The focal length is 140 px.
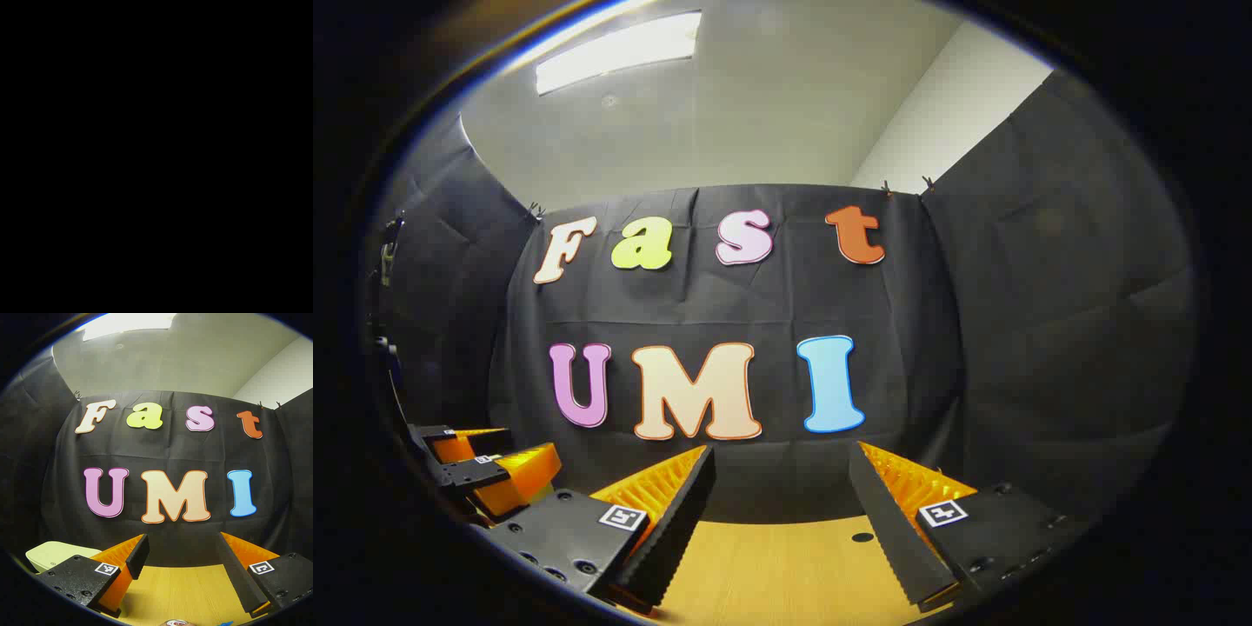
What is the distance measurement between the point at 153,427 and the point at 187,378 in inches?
61.92

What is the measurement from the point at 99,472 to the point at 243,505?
0.79m

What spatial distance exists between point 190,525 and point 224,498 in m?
0.23

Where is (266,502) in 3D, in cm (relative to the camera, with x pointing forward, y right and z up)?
(53.3, 56.4, -20.0)

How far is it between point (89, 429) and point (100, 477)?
0.39m

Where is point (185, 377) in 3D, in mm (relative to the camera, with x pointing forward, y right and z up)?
(1612, 335, 1558)

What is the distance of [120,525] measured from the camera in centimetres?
66.6

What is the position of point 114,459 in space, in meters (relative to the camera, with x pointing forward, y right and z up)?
(0.741, -0.236, 0.063)

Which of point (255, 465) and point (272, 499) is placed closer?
point (272, 499)

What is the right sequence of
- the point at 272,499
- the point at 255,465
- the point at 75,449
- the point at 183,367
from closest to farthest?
the point at 272,499 → the point at 255,465 → the point at 75,449 → the point at 183,367

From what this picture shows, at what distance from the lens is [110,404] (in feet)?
2.84

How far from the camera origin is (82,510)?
27.90 inches

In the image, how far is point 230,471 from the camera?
0.66 metres

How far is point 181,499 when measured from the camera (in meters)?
0.66

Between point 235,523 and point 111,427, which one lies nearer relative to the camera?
point 235,523

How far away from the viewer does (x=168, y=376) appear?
165.0 cm

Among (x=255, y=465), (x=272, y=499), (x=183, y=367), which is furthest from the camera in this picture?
(x=183, y=367)

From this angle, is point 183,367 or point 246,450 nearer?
point 246,450

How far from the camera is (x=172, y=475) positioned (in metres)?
0.70

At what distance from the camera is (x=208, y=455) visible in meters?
0.71

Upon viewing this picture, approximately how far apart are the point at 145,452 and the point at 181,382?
179.8 centimetres

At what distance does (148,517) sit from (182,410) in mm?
754
